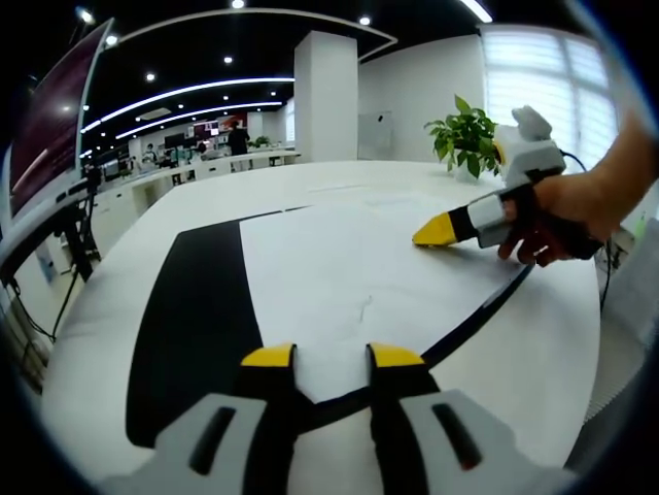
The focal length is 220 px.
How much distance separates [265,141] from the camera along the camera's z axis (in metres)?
4.814

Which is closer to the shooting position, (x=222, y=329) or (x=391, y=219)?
(x=222, y=329)

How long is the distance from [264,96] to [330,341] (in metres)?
7.243

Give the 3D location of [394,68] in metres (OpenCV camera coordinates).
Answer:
(1.009, -2.859, 2.492)

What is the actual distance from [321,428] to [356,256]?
159mm

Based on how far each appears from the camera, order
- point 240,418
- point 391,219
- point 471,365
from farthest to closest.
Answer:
1. point 391,219
2. point 471,365
3. point 240,418

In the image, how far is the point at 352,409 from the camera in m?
0.087

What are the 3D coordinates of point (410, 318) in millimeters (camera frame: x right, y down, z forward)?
(54, 49, 137)

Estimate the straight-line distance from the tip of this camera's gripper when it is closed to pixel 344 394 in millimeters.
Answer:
28

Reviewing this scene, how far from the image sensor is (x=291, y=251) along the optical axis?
0.749ft

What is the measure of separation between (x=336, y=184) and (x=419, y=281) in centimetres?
42.4

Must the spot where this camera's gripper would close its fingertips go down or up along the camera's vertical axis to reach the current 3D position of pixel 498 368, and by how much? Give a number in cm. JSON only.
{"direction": "down", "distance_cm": 2.1}

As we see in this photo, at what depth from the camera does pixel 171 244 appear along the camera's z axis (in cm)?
25.3

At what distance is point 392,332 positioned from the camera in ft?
0.423

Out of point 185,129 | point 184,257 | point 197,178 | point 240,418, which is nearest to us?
point 240,418

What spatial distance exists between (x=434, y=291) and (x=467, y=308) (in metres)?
0.033

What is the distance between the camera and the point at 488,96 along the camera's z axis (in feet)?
4.938

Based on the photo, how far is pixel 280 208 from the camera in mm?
367

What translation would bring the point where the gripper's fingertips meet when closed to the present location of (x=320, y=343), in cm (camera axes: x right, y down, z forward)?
(-1.0, 0.1, 0.9)

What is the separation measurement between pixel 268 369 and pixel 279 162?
4.913 metres

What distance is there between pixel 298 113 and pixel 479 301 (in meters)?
3.236

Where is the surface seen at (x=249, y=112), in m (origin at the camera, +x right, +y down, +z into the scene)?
(-2.600, -4.229, 5.546)

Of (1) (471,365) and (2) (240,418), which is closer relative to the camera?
(2) (240,418)

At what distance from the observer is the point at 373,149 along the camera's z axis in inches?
129.31

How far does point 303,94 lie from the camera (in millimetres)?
2420

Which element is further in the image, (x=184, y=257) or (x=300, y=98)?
(x=300, y=98)

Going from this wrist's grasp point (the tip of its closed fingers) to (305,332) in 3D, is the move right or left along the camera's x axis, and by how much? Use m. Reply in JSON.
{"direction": "left", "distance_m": 0.021}
